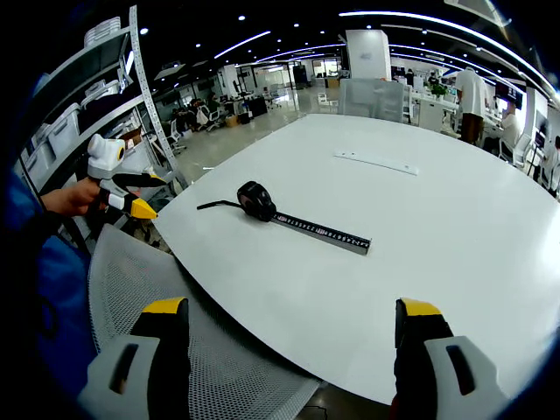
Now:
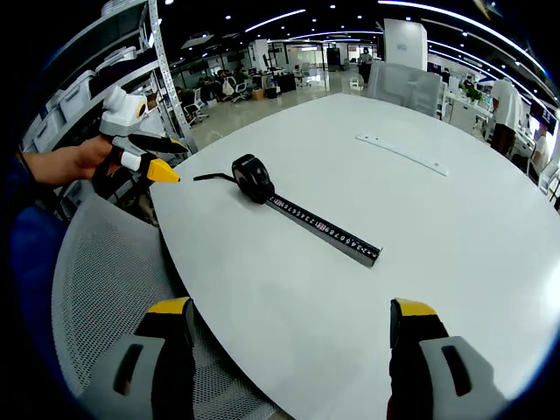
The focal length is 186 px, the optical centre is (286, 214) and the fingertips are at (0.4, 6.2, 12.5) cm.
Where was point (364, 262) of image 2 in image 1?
[359, 252]
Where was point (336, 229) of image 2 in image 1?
[333, 231]
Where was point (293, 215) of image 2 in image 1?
[296, 226]
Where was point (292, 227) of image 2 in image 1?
[297, 235]
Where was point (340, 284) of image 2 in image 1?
[344, 271]
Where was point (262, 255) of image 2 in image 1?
[277, 261]
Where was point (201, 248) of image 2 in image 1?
[222, 264]
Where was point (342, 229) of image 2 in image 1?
[337, 230]
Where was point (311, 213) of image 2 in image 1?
[311, 222]
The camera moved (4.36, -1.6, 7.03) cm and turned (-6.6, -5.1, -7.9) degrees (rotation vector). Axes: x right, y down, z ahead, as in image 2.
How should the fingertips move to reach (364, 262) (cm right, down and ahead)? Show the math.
Same point in image 1: (359, 252)
Lens distortion: small
Corrected for the turn = (359, 252) rotated by (6.6, 5.1, 7.9) degrees = (372, 242)
Shift in y = 242 - 262 = -20 px
Pixels from centre = 242 - 214 = 28 px
Depth = (focal length * move down - pixels from centre * move ahead) / shift = (186 * (-1.6) - 28 * 7.03) / (-20) = (-297.6 - 196.84) / (-20) = -494.44 / (-20) = 24.7 cm
Right of the camera: about 11.3 cm
Down from the camera: about 7.0 cm
From the fingertips = (right, down, depth) - fingertips = (11.3, 7.0, 24.7) - (0.4, 6.2, 12.5) = (10.9, 0.8, 12.2) cm
Between the fingers? no
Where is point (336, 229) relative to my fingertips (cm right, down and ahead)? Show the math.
Same point in image 1: (333, 231)
Lens distortion: small
Corrected for the turn = (333, 231) rotated by (6.6, 5.1, 7.9) degrees = (349, 217)
Shift in x = 349 - 336 = 13 px
Pixels from centre = 349 - 286 = 63 px
Depth = (focal length * move right - pixels from centre * move ahead) / shift = (186 * 4.36 - 63 * 7.03) / 13 = (810.96 - 442.89) / 13 = 368.07 / 13 = 28.3 cm
Right of the camera = (x - centre x) * depth / focal length = (336 - 286) * 28.3 / 186 = 7.6 cm
Down from the camera = (y - centre y) * depth / focal length = (229 - 214) * 28.3 / 186 = 2.3 cm
From the fingertips = (right, down, depth) - fingertips = (7.6, 2.3, 28.3) - (0.4, 6.2, 12.5) = (7.2, -3.9, 15.8) cm
Between the fingers? no
